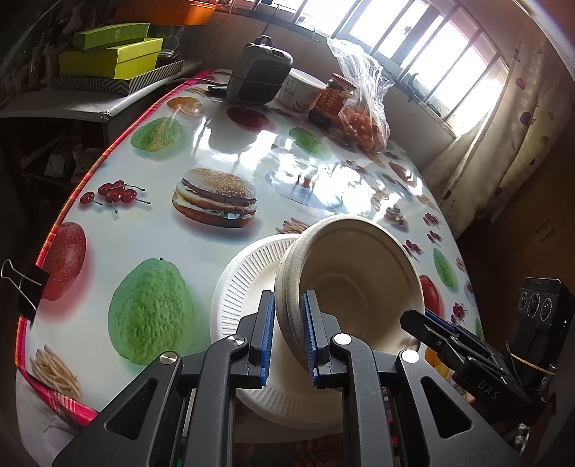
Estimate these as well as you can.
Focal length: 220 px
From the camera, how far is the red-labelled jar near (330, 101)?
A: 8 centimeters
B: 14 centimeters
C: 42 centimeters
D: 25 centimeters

C

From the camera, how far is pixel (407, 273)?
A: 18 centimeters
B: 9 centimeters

A

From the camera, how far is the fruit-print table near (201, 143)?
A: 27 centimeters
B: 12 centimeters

A

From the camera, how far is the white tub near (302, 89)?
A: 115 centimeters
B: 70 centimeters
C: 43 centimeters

C

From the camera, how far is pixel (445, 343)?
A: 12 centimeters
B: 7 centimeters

A

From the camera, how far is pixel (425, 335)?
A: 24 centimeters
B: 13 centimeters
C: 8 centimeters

B

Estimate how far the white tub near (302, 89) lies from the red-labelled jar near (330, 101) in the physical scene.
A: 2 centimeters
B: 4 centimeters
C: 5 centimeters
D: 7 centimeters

D

